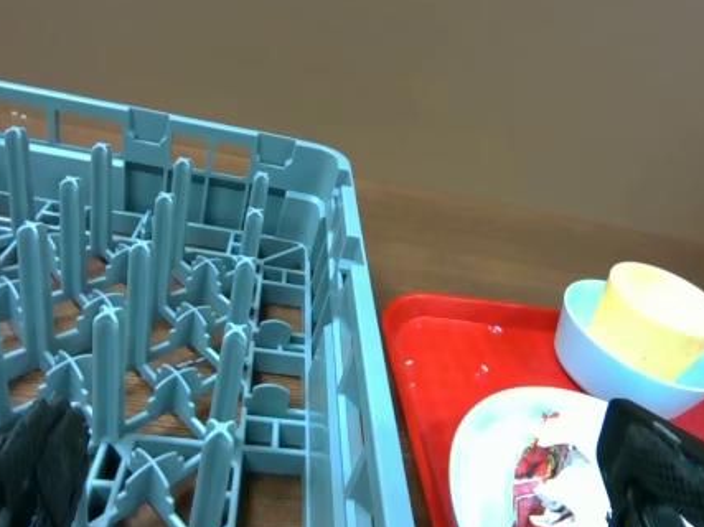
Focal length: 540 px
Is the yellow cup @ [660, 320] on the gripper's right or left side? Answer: Right.
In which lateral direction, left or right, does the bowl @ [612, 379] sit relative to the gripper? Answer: Right.
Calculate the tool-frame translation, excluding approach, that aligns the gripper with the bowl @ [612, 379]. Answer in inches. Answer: Right by 7.2 in, down by 6.7 in.
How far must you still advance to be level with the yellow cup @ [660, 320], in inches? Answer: 8.2 in.
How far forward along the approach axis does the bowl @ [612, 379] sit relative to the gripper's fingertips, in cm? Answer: 21.1 cm.
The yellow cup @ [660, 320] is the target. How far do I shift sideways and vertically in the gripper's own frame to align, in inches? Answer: Right by 7.9 in, down by 4.8 in.
